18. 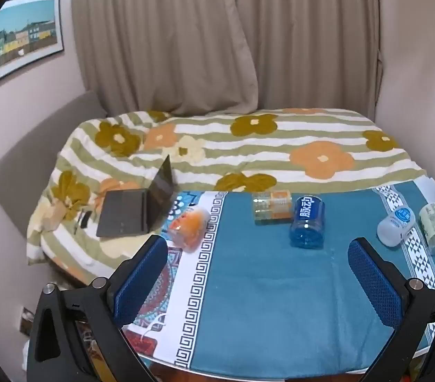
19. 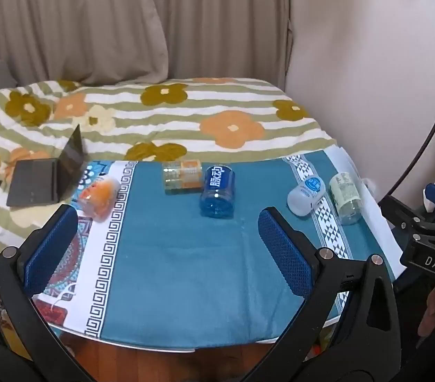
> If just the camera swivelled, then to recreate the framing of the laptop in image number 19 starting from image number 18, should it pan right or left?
Right
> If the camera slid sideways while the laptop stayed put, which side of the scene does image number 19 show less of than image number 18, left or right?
Left
